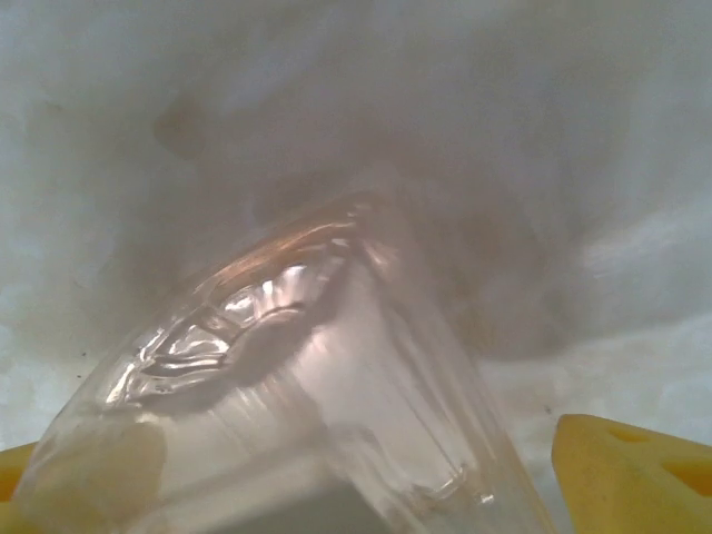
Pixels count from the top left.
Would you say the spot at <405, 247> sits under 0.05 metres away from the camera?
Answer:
no
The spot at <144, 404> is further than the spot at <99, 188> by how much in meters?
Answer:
0.022 metres
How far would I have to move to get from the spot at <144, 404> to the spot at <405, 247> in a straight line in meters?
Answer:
0.079 metres
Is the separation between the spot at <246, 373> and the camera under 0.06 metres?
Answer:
no
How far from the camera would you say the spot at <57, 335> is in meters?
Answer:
0.105 metres
